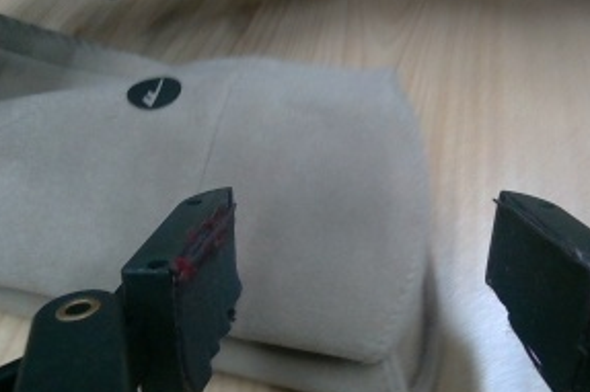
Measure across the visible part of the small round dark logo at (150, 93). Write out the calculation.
Real size ≈ 1.6 cm
Opposite edges: (128, 93), (179, 93)
Apparent size = 179 − 128 = 51 px
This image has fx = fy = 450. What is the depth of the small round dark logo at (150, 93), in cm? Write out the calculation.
Distance from the camera = focal length × real size ÷ apparent size = 450 × 1.6 ÷ 51 = 14.1 cm
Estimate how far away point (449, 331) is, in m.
0.12
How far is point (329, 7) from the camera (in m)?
0.20
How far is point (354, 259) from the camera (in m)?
0.11
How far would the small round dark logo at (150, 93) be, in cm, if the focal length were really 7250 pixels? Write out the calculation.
Distance from the camera = focal length × real size ÷ apparent size = 7250 × 1.6 ÷ 51 = 227.5 cm
